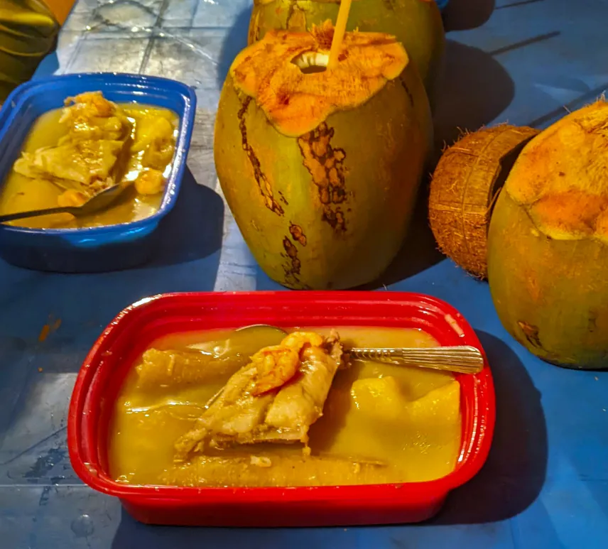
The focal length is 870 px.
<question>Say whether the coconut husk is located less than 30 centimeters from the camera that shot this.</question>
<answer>no</answer>
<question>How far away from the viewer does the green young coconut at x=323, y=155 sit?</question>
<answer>around 51.1 centimeters</answer>
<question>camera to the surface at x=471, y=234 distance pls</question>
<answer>around 55.9 centimeters</answer>
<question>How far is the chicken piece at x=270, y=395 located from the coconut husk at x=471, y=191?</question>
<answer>around 18.6 centimeters</answer>
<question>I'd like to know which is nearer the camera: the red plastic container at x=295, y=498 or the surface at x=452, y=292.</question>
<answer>the red plastic container at x=295, y=498</answer>
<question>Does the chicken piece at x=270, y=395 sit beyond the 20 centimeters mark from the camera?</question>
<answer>yes</answer>
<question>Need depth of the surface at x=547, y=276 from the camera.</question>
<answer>around 48.9 centimeters</answer>
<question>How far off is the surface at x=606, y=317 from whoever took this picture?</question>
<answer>around 48.6 centimeters</answer>
